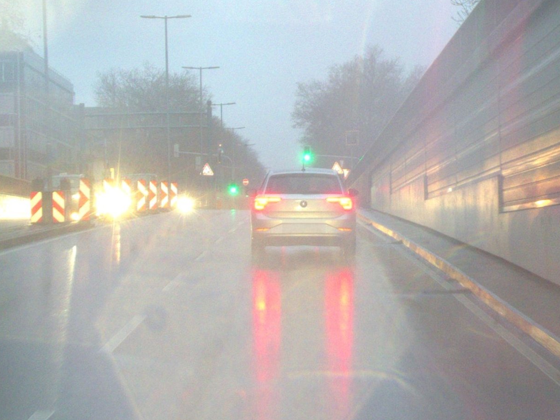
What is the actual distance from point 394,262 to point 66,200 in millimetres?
14251

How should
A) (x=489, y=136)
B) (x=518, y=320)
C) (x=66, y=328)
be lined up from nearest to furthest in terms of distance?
(x=518, y=320) → (x=489, y=136) → (x=66, y=328)

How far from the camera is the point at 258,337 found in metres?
24.3

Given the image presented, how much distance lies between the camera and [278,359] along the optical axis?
24602 millimetres

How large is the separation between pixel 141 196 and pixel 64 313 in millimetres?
12131

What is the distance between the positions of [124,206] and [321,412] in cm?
2045

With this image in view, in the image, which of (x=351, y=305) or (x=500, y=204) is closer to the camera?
(x=500, y=204)

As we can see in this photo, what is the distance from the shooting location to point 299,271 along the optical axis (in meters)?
24.5

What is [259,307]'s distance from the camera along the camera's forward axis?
80.5ft

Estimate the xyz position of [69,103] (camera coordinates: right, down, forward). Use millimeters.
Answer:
(-5141, -2591, 38712)

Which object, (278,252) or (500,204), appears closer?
(500,204)

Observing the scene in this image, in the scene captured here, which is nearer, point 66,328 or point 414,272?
point 414,272

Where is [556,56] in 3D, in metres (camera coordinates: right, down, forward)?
(3.01, -1.67, 17.21)

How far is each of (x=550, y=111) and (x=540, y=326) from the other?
15.3ft

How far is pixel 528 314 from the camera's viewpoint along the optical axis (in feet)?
47.6

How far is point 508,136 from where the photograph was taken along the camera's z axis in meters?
21.7

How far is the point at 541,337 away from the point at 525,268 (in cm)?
607

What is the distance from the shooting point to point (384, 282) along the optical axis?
79.9 ft

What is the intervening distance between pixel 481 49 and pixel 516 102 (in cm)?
657

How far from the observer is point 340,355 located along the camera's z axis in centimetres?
2438

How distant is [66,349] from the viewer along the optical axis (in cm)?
3674

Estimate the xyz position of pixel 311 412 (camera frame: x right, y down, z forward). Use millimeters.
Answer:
(481, 3088, 24354)

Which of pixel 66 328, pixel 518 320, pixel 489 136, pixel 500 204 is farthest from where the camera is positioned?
pixel 66 328
